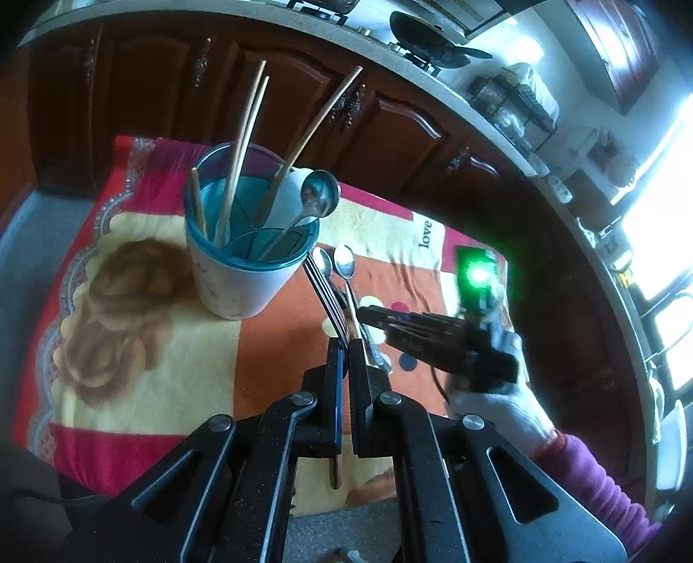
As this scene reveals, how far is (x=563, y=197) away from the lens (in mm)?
890

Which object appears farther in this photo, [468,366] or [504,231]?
[504,231]

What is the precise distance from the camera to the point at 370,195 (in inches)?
17.19

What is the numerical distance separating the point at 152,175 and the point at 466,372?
0.453 meters

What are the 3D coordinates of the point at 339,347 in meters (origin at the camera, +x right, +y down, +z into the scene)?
(-0.001, 0.029, 0.119)

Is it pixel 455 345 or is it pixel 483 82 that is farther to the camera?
pixel 483 82

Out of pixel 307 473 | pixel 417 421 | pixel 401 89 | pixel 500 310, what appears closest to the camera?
pixel 417 421

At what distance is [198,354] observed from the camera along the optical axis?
23.0 centimetres

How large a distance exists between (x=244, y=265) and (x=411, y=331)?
146 mm

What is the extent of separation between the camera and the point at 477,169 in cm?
82.7

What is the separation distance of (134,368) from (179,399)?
2.15 inches

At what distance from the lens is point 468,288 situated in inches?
7.82

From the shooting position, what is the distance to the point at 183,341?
22.9 cm

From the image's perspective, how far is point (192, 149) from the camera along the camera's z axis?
30.8cm

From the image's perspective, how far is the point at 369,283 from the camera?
399 mm

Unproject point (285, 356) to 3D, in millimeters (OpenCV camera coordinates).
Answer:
(-61, 78, 277)

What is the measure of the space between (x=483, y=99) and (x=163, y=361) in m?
1.537

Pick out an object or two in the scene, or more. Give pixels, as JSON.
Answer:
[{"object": "fork", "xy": [325, 290]}]
